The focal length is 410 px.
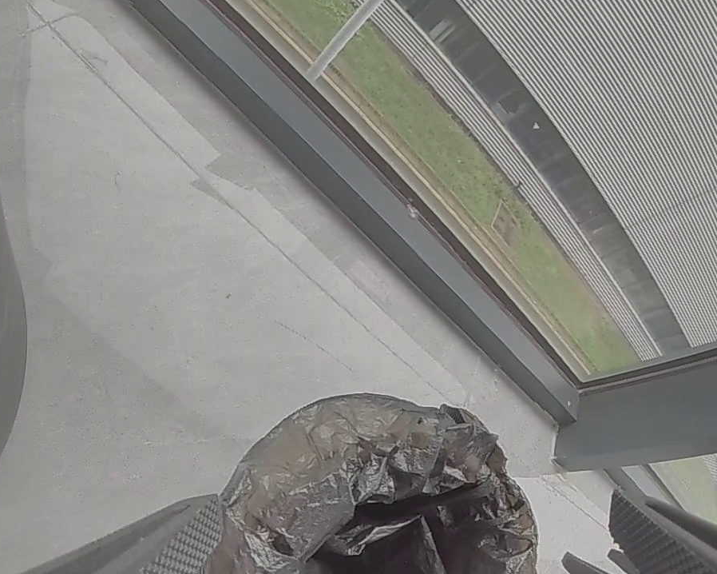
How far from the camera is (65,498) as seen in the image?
0.297 metres

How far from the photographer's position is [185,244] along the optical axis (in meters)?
0.443

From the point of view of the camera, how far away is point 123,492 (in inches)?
12.91

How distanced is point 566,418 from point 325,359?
525 mm

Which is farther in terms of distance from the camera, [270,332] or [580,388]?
[580,388]

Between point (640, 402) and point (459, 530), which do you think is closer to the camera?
point (459, 530)

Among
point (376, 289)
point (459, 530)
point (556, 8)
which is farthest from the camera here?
point (376, 289)

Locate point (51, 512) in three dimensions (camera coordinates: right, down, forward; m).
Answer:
(-0.268, 0.188, 0.285)

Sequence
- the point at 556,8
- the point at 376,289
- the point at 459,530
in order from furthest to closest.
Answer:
the point at 376,289
the point at 556,8
the point at 459,530

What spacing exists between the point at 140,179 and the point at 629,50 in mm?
578

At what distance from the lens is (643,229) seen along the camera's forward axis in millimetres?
519

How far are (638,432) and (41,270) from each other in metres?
0.871

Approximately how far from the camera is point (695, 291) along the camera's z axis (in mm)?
533

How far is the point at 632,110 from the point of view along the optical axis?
426 millimetres

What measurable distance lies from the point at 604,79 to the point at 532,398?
0.555 m

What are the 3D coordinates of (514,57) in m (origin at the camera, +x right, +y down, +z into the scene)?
(0.187, -0.287, 0.453)

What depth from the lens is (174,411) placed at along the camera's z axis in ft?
1.251

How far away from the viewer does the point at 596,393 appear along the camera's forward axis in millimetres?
725

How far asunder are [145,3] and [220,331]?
1.508 feet

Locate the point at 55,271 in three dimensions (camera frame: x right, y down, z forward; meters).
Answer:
(-0.291, -0.016, 0.354)

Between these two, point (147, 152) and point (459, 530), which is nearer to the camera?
point (459, 530)

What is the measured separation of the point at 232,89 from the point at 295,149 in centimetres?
11.9

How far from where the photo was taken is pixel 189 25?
0.487 metres
